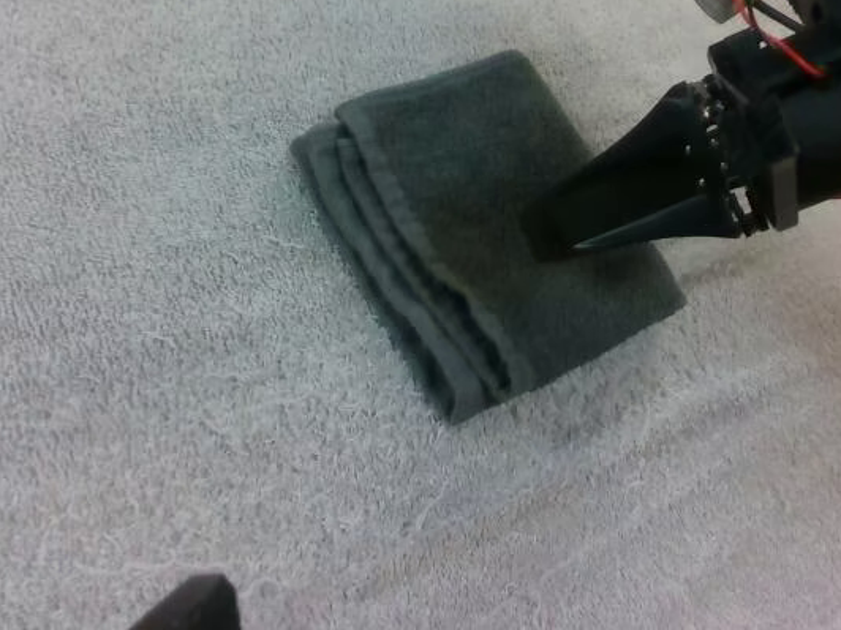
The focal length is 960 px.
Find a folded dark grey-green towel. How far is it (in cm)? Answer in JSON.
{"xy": [462, 210], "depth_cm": 38.9}
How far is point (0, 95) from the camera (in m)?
0.334
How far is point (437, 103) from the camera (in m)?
0.406
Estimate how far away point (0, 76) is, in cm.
33.7
